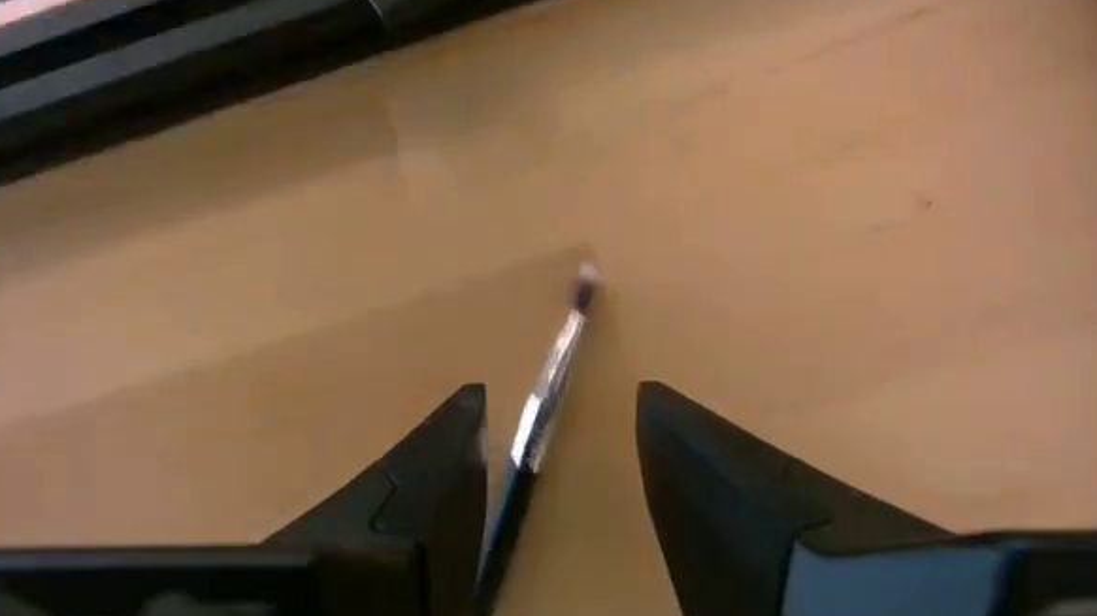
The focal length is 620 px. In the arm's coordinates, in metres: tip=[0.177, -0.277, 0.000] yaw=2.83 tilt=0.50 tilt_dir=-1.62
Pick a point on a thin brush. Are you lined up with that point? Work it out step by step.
Thin brush: pixel (547, 394)
Where the gripper would land: (578, 412)
Gap right in the image ≈ -0.007 m
Gap up in the image ≈ 0.004 m
Image right, in the arm's axes = (cos(yaw), sin(yaw)) = (cos(2.83), sin(2.83)) = (-0.952, 0.307)
Image up, in the arm's axes = (-sin(yaw), cos(yaw)) = (-0.307, -0.952)
Move = gap right * image right + gap up * image up = -0.007 * (-0.952, 0.307) + 0.004 * (-0.307, -0.952) = (0.005, -0.006) m
Target = tip + move = (0.177, -0.277) + (0.005, -0.006) = (0.182, -0.283) m
Length of the move = sqrt(0.005^2 + (-0.006)^2) = 0.008 m
Lined up (within 0.02 m)? 0.008 < 0.02, so yes
